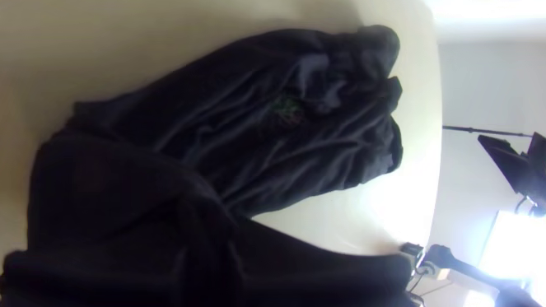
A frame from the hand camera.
Operator: How far does the t-shirt seen at (259, 118) lie from the point of view of this shot (m)?
Robot: around 0.289 meters
Operator: How far does the point at (151, 98) lie from the point of view of this shot (m)?
Robot: around 0.210 meters
Operator: How far does the point at (140, 25) lie from the point of view of this shot (m)?
Robot: around 0.207 meters
Operator: How far does the point at (337, 91) lie from the point of view of this shot (m)?
Robot: around 0.349 meters
Operator: How far does the point at (25, 58) lie from the point of view of this shot (m)?
Robot: around 0.147 meters
Operator: How far does the point at (316, 72) lie from the point of view of this shot (m)?
Robot: around 0.322 meters
Operator: Between the point at (61, 100) and the point at (394, 82), what's closest to the camera?
Robot: the point at (61, 100)
